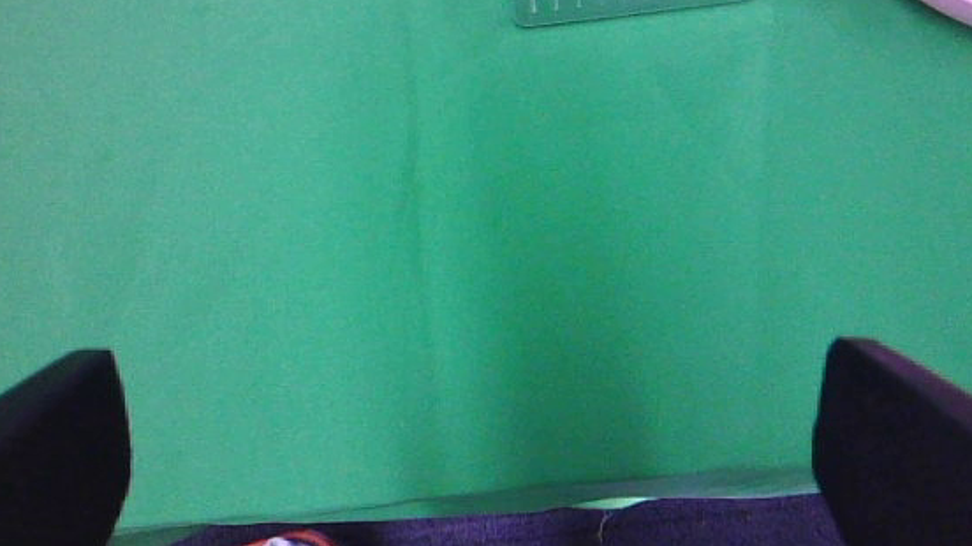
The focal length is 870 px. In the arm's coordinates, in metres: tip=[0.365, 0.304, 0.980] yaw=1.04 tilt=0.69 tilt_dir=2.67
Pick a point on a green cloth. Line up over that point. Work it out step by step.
Green cloth: at (397, 245)
Spot straight below the gripper: (482, 449)
Gap right in the picture ~ -0.039 m
Gap up in the picture ~ 0.086 m
Picture right, in the arm's axes = (cos(yaw), sin(yaw)) = (cos(1.04), sin(1.04)) = (0.506, 0.862)
Picture up, in the arm's axes = (-sin(yaw), cos(yaw)) = (-0.862, 0.506)
Move = gap right * picture right + gap up * picture up = -0.039 * (0.506, 0.862) + 0.086 * (-0.862, 0.506) = (-0.094, 0.010) m
Goal = tip + move = (0.365, 0.304) + (-0.094, 0.010) = (0.271, 0.314) m
Distance to move = sqrt((-0.094)**2 + 0.010**2) = 0.095 m
Lined up to begin with (within 0.02 m)? 0.095 >= 0.02, so no
